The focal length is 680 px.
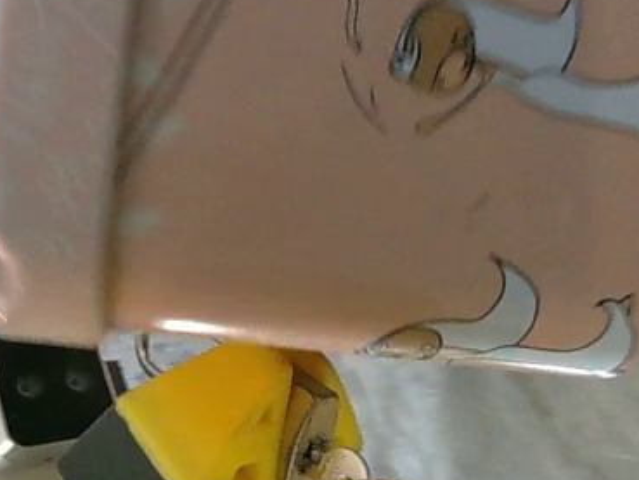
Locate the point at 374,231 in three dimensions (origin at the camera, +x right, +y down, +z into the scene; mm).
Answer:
(8, -1, 96)

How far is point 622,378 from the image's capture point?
0.17m

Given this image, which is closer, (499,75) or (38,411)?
(499,75)

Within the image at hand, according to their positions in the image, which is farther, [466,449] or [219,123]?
[466,449]

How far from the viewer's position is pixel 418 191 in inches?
3.84

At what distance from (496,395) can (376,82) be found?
0.572 feet

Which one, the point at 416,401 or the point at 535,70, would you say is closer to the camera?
the point at 535,70

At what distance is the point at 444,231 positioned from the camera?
0.323ft

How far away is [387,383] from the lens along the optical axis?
36.7 cm

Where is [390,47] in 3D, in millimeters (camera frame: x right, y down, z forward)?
(10, -26, 96)

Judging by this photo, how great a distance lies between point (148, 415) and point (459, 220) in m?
0.09

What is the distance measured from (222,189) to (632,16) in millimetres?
65

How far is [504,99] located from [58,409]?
0.555 ft

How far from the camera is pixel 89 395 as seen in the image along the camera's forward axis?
0.713 ft

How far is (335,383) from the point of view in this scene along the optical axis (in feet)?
0.55

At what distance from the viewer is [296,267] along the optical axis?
94 millimetres

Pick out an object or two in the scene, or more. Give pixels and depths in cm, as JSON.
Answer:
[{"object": "padlock", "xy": [305, 432], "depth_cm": 15.1}, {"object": "key", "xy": [343, 473], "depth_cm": 17.3}]

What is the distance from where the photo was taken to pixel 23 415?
0.20 meters
